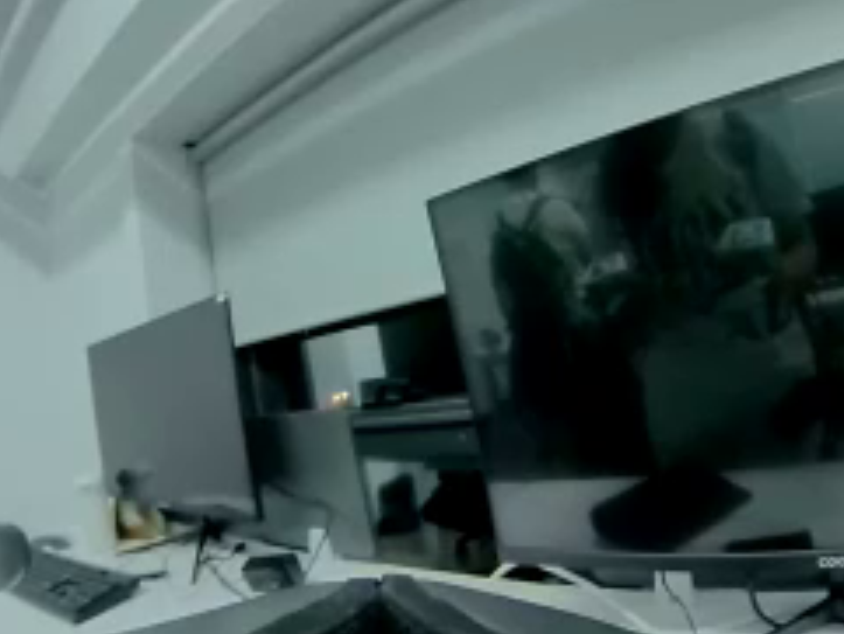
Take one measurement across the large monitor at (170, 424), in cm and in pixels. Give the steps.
Physical span ≈ 36.5 cm
Edge pixels: (156, 321), (184, 515)
Span in the image = √((184 − 156)² + (515 − 321)²) = 196 px
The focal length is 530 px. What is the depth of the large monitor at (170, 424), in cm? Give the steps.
Depth = focal length × physical span / span in the image = 530 × 36.5 / 196 = 98.7 cm
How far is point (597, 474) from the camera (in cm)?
41.8
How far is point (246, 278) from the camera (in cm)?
137.5
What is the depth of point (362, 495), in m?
0.762
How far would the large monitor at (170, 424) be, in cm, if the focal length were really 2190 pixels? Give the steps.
Depth = focal length × physical span / span in the image = 2190 × 36.5 / 196 = 407.8 cm
